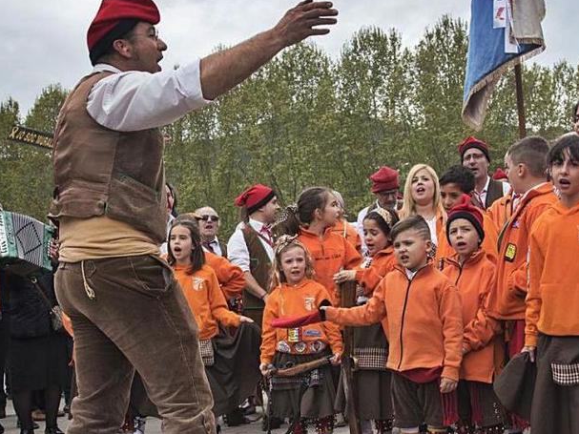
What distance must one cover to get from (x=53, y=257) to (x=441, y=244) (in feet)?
11.2

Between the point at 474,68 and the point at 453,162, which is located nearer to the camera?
the point at 474,68

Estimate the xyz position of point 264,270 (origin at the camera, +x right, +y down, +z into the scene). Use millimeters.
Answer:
(-239, 517, 8846)

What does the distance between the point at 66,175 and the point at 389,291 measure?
272 cm

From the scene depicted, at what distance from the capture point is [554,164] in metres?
4.73

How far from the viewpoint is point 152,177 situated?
3.76 meters

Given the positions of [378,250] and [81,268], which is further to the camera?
[378,250]

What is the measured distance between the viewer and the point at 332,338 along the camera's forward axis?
655 cm

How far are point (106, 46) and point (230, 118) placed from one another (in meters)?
33.5

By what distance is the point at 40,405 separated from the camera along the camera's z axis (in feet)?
31.1

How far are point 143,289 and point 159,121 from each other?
67 centimetres

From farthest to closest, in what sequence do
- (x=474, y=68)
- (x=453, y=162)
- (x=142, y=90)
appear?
(x=453, y=162) > (x=474, y=68) > (x=142, y=90)

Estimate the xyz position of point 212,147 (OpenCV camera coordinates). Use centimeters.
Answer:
(-329, -297, 3906)

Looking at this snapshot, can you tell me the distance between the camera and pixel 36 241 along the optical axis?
7.75 metres

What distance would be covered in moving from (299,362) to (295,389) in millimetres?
191

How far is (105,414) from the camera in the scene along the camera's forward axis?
385cm

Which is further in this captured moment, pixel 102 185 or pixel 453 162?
pixel 453 162

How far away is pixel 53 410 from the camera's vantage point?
332 inches

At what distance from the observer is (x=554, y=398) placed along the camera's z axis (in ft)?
15.0

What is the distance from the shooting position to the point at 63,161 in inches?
149

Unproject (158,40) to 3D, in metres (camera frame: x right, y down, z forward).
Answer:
(-0.57, -0.77, 4.01)

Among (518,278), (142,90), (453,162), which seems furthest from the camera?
(453,162)

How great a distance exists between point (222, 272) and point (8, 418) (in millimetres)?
4059
